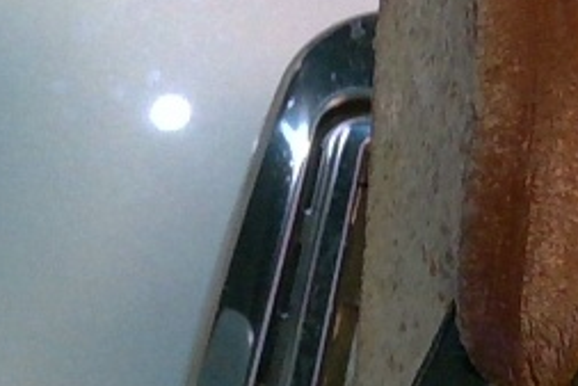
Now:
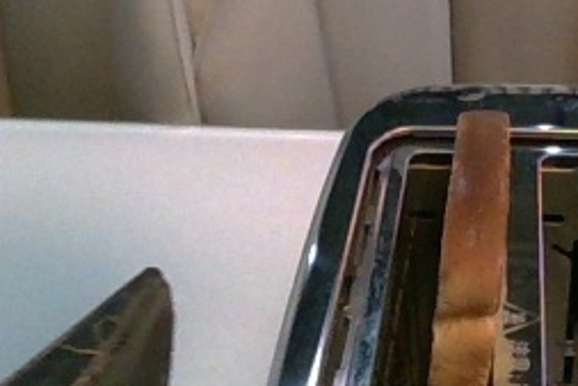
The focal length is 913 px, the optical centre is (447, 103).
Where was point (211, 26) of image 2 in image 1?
out of view
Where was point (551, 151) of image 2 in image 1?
hidden
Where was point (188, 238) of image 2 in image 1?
[86, 34]
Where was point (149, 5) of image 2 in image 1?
out of view
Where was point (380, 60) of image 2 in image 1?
out of view
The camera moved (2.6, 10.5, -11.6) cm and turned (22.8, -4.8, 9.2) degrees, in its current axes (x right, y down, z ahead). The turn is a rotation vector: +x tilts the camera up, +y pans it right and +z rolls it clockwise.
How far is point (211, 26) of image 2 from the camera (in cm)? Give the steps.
In image 1: out of view, so can't triangulate
Estimated depth ~ 78.4 cm
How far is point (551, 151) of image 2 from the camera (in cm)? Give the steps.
In image 1: hidden, so can't triangulate
Estimated depth ~ 36.5 cm
